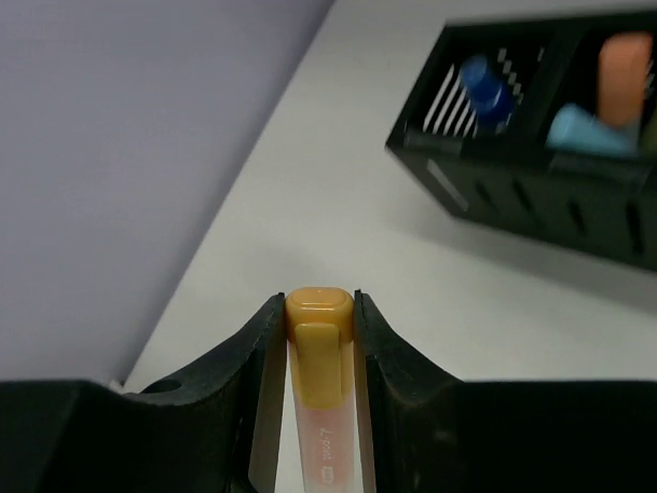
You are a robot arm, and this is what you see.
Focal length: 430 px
farther from viewpoint the surface at (453, 16) vs the surface at (148, 380)	The surface at (148, 380).
the surface at (545, 354) depth value	30.4 cm.
camera-nearest of the surface at (180, 300) and the surface at (303, 324)	The surface at (303, 324).
the surface at (19, 169)-the surface at (227, 205) closer to camera	The surface at (19, 169).
dist the surface at (180, 300) to the surface at (453, 16)	50.8 cm.
the surface at (227, 205)–the surface at (148, 380) distance	26.7 cm.
